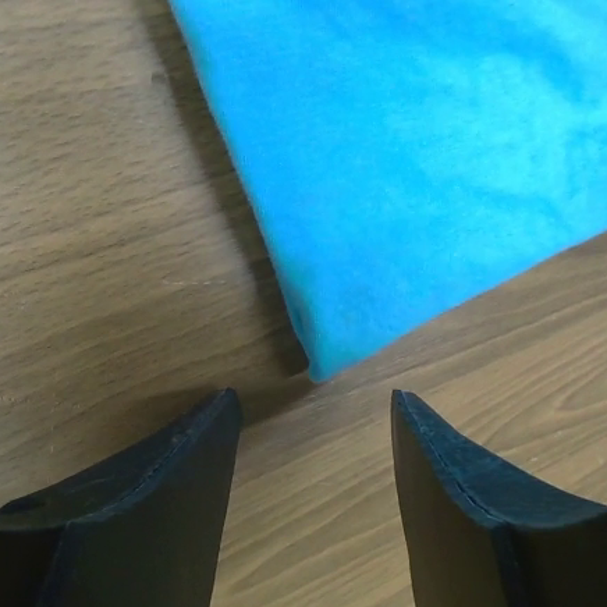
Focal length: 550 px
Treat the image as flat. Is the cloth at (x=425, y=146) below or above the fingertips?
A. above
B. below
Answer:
A
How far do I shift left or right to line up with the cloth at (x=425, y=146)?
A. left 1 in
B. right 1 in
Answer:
B
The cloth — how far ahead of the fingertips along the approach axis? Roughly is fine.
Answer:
2 in
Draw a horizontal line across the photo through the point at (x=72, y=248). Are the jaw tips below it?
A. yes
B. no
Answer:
A
